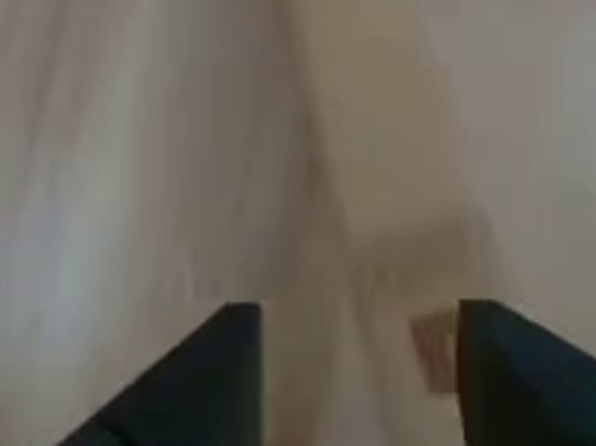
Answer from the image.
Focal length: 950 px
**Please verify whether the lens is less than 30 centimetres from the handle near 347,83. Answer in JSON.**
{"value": true}

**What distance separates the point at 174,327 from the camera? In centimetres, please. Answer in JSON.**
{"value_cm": 15.2}

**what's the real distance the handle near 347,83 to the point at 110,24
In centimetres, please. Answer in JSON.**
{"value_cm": 4.1}

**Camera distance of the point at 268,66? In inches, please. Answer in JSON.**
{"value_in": 6.2}

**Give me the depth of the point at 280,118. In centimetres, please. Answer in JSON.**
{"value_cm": 15.6}

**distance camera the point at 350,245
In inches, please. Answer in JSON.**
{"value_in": 6.0}

